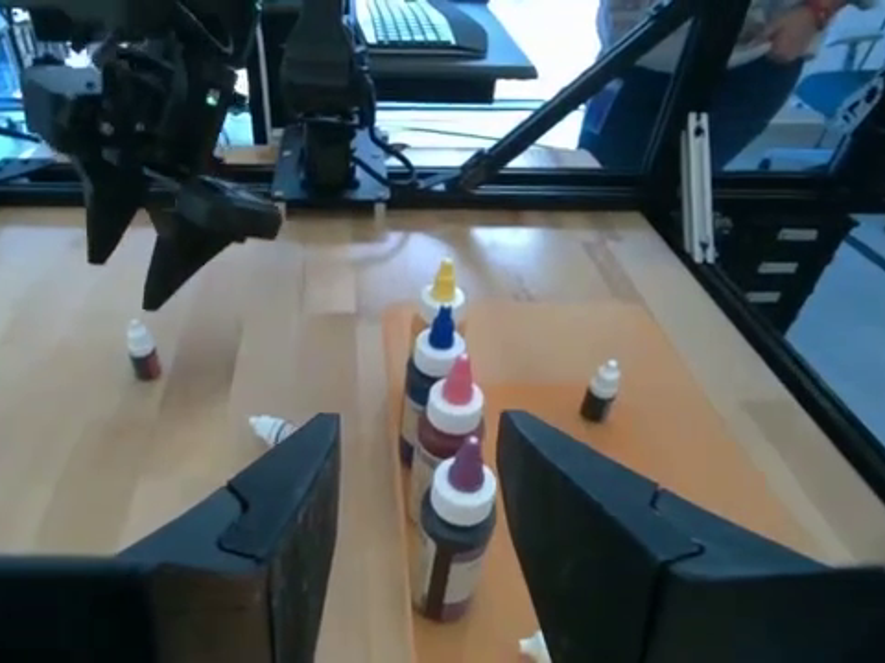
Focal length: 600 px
Looking at the gripper, is the bottle at [456, 523] off to its left or its right? Answer in JSON.
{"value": "right"}
What's the along-axis gap between the gripper tips and the bottle at [456, 523], in inches? No need to be exact. Answer in JSON.
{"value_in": 5}
Determine, in the wrist camera frame, whether the TCP must shift up or down to point straight at the bottle at [456, 523]. Answer in JSON.
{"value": "down"}
